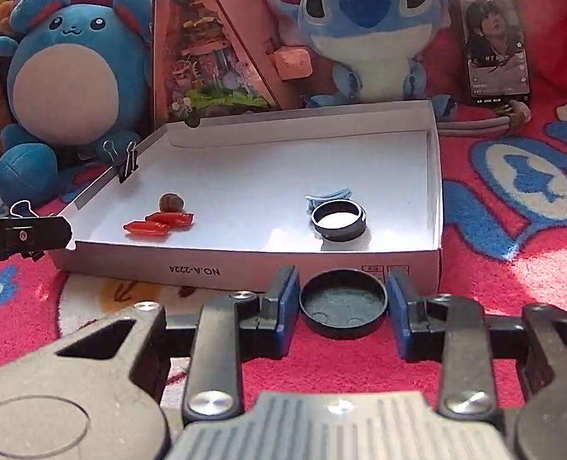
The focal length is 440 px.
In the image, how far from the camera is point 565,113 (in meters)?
0.383

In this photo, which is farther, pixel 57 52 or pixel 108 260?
pixel 57 52

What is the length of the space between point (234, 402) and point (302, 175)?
0.332m

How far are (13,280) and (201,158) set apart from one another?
231mm

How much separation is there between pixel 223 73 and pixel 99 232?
8.71 inches

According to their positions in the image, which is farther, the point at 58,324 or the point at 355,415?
the point at 58,324

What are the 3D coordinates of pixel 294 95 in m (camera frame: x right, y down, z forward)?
(0.010, -0.149, 0.474)

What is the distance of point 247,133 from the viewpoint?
0.464 metres

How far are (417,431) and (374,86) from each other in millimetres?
409

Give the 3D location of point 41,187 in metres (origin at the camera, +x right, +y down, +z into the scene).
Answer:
(-0.270, -0.037, 0.437)

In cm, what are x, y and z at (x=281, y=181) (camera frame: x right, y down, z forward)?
(-0.2, -4.2, 38.6)

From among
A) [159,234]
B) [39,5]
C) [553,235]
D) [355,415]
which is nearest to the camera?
[355,415]

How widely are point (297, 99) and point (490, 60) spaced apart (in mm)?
224

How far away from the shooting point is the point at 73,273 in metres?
0.333

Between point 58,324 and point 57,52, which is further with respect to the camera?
point 57,52

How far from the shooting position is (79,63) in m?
0.449

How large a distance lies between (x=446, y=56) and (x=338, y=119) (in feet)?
0.508

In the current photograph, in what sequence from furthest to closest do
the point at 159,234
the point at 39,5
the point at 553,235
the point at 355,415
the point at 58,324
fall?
the point at 39,5
the point at 159,234
the point at 58,324
the point at 553,235
the point at 355,415

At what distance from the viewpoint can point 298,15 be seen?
0.425 meters

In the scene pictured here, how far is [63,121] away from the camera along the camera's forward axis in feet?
1.563

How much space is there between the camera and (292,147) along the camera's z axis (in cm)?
44.0

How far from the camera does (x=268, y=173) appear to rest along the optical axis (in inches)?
15.94

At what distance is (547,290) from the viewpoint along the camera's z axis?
8.65 inches
